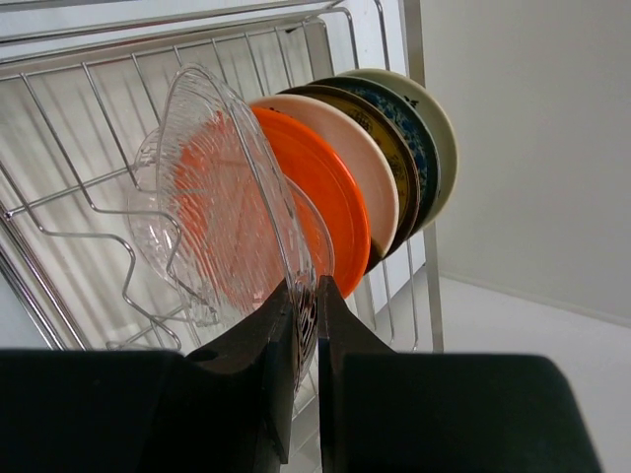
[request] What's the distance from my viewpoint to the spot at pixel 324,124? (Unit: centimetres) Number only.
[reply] 24.4
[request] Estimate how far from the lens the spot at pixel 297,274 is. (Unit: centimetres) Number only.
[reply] 13.8
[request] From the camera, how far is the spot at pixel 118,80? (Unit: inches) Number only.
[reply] 10.2
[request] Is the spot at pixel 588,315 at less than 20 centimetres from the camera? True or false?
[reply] false
